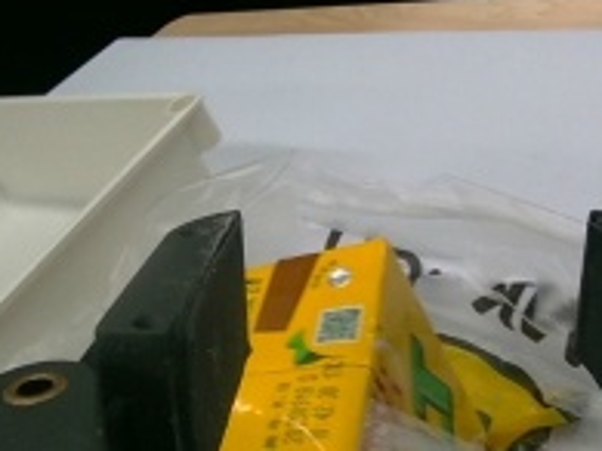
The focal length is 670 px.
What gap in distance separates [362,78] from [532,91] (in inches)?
4.99

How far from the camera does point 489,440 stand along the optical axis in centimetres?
21.7

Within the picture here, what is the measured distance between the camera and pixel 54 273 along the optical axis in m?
0.284

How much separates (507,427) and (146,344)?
178 millimetres

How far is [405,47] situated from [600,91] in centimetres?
15.6

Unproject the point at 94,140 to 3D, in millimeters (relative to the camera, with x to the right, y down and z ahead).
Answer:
(-120, -50, 413)

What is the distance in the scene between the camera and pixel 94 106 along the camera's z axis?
388mm

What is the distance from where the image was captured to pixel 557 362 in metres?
0.219

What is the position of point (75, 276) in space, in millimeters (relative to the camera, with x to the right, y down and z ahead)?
(-92, 21, 290)

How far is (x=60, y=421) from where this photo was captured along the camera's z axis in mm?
65

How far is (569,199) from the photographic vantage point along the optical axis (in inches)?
11.32

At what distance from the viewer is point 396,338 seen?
15.0cm

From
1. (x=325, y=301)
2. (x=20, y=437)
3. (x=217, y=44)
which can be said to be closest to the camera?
(x=20, y=437)

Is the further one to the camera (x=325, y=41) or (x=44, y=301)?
(x=325, y=41)

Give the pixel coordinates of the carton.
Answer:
[341,412]

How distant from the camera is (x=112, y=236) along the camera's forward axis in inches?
11.91

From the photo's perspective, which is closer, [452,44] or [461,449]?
[461,449]

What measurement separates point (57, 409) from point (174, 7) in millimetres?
1284
